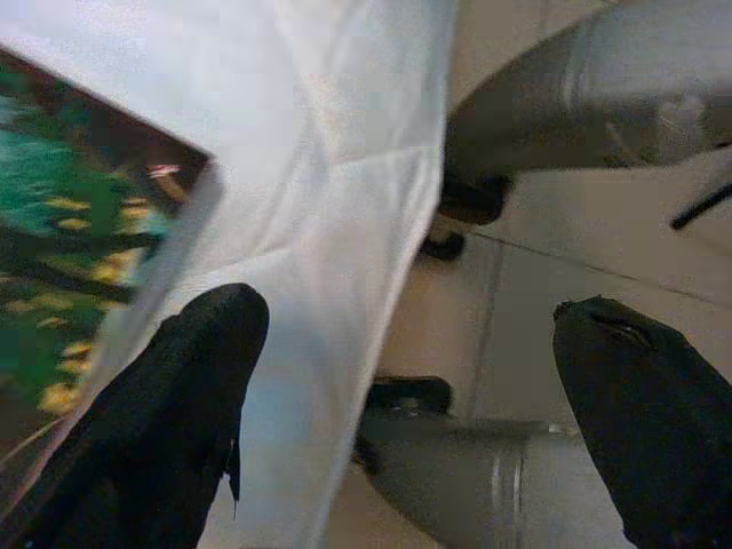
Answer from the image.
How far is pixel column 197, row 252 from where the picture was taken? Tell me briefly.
Maybe 5.9 inches.
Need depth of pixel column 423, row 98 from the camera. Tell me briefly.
Roughly 8.5 inches.
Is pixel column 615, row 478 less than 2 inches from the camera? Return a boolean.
false
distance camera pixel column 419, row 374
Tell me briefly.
The depth is 29.3 inches.
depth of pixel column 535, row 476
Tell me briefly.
9.3 inches, roughly.
